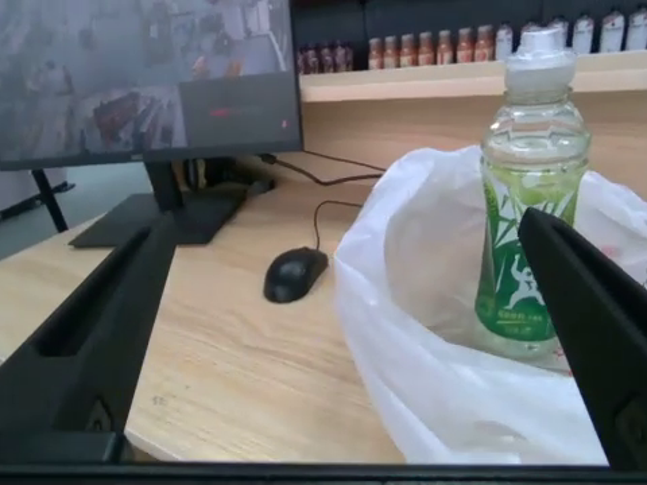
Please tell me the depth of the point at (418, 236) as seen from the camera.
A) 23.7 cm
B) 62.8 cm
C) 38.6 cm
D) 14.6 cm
C)
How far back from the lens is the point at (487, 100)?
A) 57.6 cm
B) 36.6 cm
A)
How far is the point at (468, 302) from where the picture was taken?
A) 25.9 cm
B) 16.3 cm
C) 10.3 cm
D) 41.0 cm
D)
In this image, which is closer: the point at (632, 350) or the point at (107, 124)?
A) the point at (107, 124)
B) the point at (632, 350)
B)
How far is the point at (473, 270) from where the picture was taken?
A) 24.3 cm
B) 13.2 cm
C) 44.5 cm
C)
